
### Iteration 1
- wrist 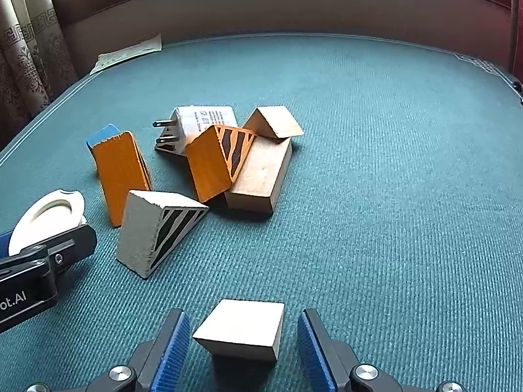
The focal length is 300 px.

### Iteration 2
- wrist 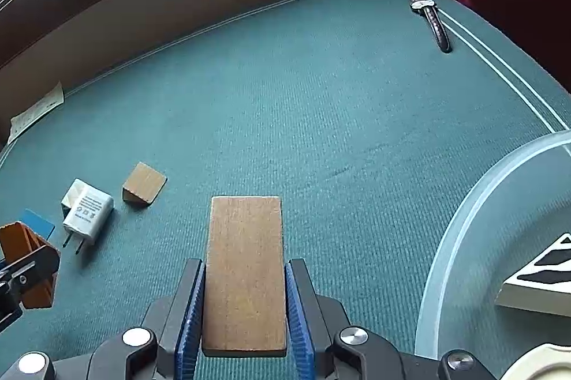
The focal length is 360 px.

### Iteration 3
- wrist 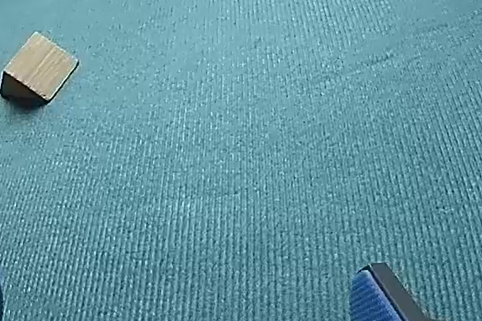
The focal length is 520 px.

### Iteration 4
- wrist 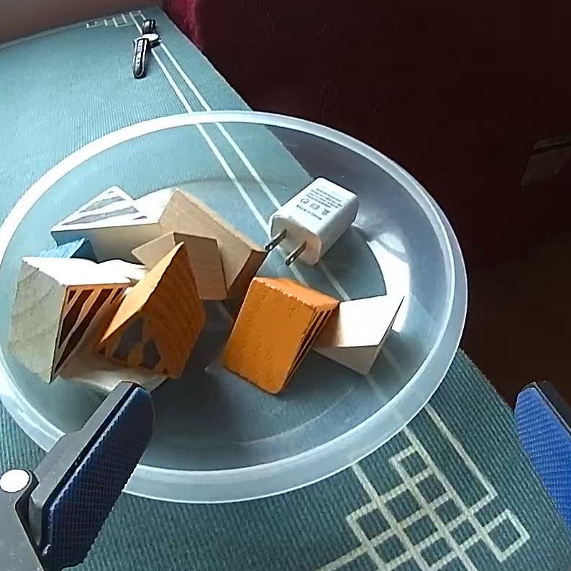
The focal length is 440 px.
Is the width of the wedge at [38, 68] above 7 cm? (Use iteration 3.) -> No
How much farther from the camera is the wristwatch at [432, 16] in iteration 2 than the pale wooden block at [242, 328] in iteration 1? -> 19.0 cm
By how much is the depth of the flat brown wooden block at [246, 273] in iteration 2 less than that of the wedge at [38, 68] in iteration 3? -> 13.6 cm
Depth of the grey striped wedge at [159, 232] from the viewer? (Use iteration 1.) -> 14.9 cm
